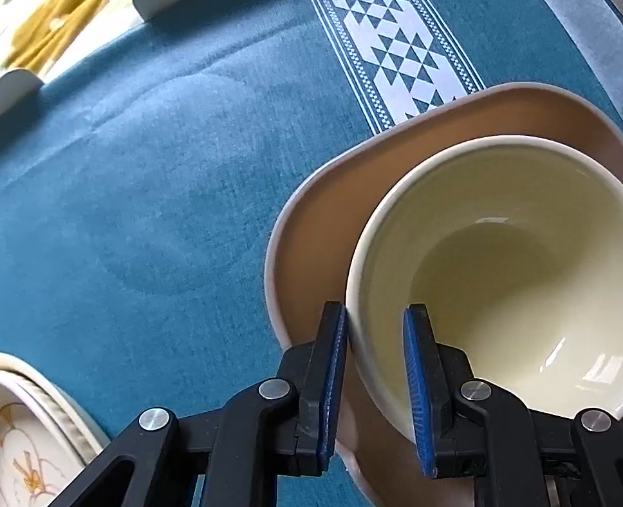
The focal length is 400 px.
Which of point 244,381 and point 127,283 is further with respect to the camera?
point 127,283

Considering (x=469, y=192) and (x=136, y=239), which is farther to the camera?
(x=136, y=239)

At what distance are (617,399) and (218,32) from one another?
0.280 m

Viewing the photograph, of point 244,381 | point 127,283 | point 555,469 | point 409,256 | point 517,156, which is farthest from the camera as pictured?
point 127,283

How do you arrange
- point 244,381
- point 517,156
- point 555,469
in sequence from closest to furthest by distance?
1. point 555,469
2. point 517,156
3. point 244,381

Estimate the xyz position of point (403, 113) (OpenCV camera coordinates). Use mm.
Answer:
(47, -72, 192)

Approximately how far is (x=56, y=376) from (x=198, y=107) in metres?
0.191

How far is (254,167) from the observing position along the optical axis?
7.99 inches

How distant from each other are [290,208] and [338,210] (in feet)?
0.051

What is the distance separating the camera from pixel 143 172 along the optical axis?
216 millimetres

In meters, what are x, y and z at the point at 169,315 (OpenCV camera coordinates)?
(-0.075, 0.033, 0.199)

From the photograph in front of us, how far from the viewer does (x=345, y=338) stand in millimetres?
107

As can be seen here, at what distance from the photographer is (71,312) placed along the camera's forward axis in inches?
8.34

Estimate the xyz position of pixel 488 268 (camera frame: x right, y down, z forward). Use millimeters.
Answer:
(66, 7, 138)

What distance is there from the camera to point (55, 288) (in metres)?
0.217

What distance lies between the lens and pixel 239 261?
0.644 feet

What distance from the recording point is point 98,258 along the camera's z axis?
0.213 m

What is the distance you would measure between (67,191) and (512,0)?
1.030 ft

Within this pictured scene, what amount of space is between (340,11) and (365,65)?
45 mm

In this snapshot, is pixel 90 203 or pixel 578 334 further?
pixel 90 203

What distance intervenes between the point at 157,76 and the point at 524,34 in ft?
0.761

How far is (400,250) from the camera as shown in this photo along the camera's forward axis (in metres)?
0.126

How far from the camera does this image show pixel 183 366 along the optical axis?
19.3 centimetres
